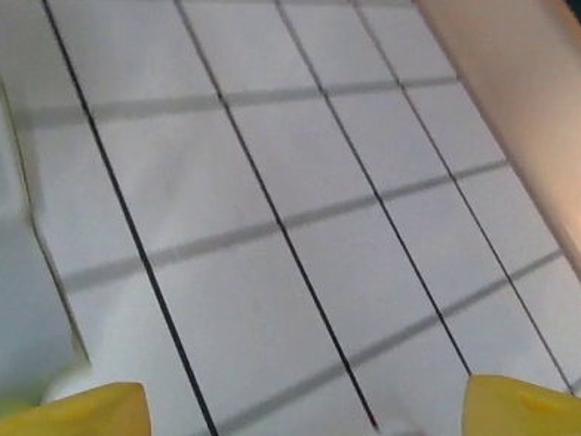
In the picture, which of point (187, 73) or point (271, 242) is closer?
point (271, 242)

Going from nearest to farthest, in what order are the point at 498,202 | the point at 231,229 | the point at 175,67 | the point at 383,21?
the point at 231,229
the point at 175,67
the point at 498,202
the point at 383,21

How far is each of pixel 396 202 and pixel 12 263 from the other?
28.7 cm

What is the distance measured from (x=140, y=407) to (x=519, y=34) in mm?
597

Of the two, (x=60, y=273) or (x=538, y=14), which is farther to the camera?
(x=538, y=14)

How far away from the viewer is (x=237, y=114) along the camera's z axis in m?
0.416

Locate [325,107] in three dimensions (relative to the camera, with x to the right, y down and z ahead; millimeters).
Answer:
(28, -89, 469)

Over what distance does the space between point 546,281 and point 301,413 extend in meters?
0.293

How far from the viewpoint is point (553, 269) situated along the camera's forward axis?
0.537m

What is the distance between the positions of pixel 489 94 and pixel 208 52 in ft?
1.096

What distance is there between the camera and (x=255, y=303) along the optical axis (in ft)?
1.169

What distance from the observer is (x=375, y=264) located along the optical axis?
423 mm

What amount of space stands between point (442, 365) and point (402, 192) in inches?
5.45

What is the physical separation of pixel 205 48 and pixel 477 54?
0.331m

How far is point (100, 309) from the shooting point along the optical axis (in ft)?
1.005

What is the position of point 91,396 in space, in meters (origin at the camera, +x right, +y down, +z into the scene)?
(-0.029, 0.026, 0.085)

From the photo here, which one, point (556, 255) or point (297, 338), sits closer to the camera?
point (297, 338)

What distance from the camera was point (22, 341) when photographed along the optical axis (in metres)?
0.271

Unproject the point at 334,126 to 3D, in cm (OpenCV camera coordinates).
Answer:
(3.5, -7.3, 46.5)

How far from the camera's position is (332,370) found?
365mm

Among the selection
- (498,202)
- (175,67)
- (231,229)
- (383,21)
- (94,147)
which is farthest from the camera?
(383,21)

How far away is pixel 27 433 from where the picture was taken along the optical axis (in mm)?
75

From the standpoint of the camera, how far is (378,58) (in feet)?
1.773
